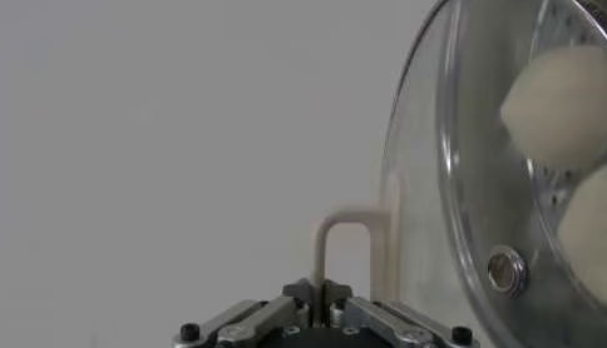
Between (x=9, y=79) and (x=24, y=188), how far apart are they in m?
0.14

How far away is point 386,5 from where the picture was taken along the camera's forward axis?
0.57m

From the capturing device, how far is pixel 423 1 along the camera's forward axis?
0.57 m

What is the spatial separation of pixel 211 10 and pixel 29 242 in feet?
1.29

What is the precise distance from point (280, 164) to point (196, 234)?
0.15m

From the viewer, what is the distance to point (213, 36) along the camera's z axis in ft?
1.80

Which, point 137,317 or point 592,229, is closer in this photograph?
point 592,229

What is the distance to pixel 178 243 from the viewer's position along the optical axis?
543mm

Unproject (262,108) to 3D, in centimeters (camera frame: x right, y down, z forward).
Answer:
(-5.5, -8.7, 55.1)

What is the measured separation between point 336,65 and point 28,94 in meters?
0.41

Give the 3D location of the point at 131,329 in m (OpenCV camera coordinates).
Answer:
(-0.232, 0.210, 0.538)

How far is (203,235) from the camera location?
54.4 centimetres

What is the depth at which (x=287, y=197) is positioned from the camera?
1.800 ft

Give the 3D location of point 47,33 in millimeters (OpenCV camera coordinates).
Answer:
(-337, -185, 535)

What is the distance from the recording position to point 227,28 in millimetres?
550

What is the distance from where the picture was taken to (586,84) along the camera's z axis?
255mm

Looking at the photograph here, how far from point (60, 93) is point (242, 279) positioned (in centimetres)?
34.4

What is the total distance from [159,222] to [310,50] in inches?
11.98

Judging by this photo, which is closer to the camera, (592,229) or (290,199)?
(592,229)

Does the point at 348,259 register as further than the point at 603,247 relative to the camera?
Yes

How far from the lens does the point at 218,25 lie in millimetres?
550
